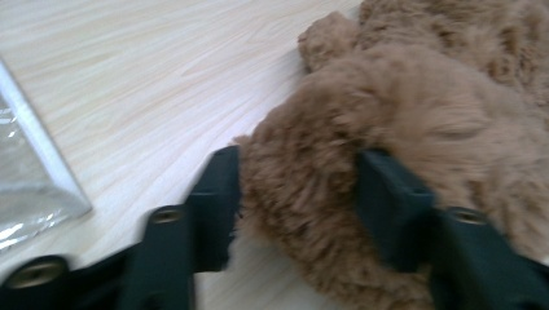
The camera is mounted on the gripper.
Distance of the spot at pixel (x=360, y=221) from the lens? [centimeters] 9.8 cm
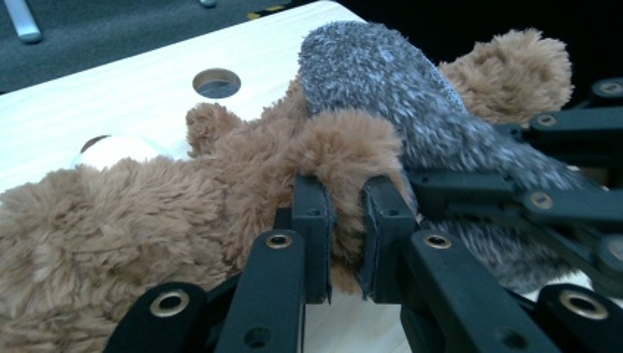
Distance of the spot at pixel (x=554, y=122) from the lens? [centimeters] 11.3 cm
